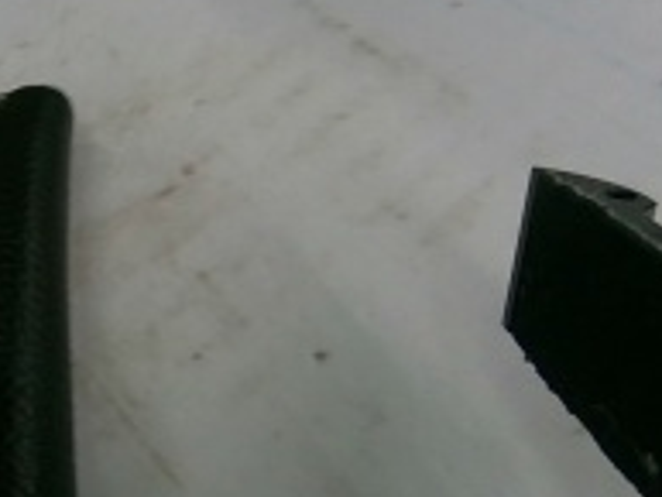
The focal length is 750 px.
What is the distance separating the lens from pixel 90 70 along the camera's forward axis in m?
0.162

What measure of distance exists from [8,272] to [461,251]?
0.083m

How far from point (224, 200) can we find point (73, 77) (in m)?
0.048

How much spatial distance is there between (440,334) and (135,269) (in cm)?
5.6

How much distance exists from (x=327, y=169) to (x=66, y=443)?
78mm

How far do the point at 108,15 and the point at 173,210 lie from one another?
0.200ft

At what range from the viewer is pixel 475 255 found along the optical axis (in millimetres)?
149

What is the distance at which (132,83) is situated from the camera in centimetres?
16.1

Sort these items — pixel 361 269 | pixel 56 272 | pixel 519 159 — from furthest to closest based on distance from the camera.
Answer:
1. pixel 519 159
2. pixel 361 269
3. pixel 56 272

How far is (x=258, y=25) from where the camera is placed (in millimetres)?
177

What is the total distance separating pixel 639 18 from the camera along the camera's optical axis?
0.194m

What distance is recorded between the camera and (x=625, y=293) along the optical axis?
95mm

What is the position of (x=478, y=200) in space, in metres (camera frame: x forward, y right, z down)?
(0.156, 0.028, -0.009)

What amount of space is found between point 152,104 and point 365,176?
0.048 metres

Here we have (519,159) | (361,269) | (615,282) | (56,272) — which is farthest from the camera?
(519,159)

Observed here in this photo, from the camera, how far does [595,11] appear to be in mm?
194

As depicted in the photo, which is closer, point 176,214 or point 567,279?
point 567,279

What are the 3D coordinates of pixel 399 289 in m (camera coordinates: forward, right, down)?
(0.142, 0.012, 0.008)

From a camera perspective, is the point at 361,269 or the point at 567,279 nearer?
the point at 567,279

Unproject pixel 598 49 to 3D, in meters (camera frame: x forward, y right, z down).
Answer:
(0.186, 0.059, -0.045)

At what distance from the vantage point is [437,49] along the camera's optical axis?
0.180 m

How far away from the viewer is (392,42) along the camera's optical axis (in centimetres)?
17.9

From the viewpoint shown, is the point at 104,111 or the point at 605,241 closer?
the point at 605,241
